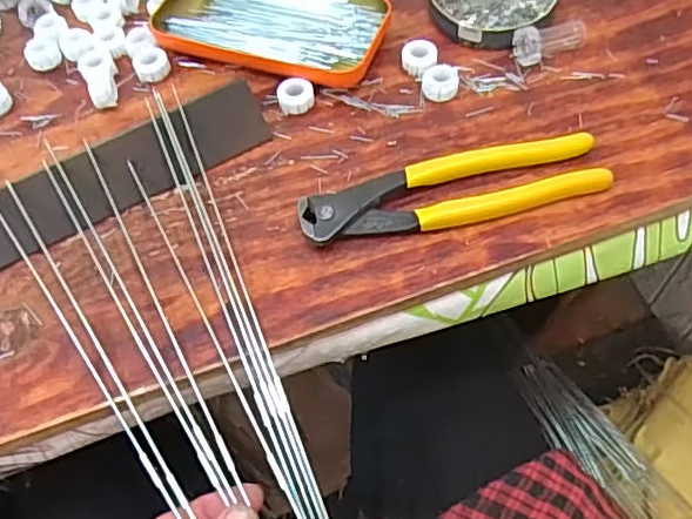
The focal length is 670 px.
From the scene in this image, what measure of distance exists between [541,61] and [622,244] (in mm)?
125

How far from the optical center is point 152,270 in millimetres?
357

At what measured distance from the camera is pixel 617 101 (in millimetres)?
398

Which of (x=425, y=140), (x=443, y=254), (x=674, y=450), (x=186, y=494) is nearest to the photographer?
(x=186, y=494)

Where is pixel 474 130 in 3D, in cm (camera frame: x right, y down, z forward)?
(7.5, -7.6, 39.6)

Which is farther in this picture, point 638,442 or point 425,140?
point 638,442

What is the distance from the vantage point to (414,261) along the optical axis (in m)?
0.355

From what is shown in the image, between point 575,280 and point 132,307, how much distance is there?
0.788ft

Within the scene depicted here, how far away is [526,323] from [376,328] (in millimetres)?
686

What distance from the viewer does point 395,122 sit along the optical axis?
401 millimetres

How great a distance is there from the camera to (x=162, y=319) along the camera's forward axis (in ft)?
1.120

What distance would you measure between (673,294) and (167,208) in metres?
0.922

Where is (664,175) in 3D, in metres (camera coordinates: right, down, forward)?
(0.175, -0.046, 0.369)

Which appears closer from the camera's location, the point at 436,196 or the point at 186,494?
the point at 186,494

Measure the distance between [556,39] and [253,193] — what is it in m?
0.211

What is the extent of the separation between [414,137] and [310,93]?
68mm

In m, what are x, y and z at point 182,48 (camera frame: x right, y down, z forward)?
(-0.105, -0.136, 0.433)

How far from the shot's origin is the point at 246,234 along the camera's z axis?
14.50 inches

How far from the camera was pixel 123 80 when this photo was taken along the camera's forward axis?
0.430 m

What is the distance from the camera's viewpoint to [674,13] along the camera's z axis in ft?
1.419

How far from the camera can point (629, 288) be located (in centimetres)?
114.8

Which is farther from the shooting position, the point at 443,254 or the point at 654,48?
the point at 654,48

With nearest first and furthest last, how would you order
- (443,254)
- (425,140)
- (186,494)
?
(186,494) → (443,254) → (425,140)
